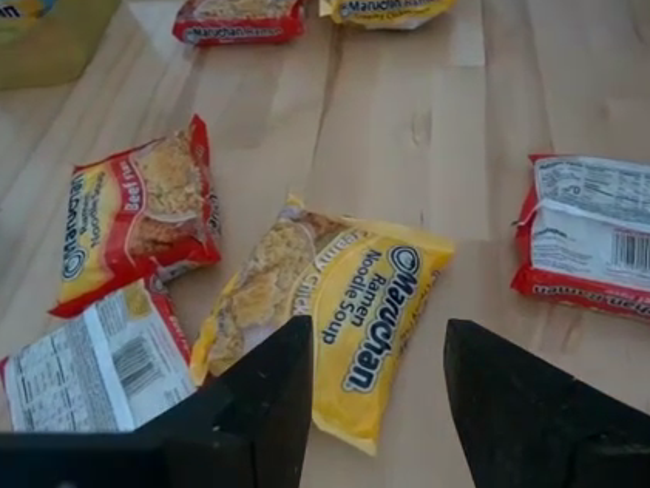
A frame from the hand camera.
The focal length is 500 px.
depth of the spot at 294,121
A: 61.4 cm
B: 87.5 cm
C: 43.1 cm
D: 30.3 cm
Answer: C
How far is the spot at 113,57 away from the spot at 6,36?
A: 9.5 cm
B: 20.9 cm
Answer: A
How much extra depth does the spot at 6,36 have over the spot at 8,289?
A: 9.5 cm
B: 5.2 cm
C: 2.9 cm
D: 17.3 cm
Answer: A
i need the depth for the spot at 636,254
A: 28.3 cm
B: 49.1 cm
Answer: A
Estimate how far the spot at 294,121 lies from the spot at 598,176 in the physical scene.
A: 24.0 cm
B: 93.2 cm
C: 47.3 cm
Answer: A
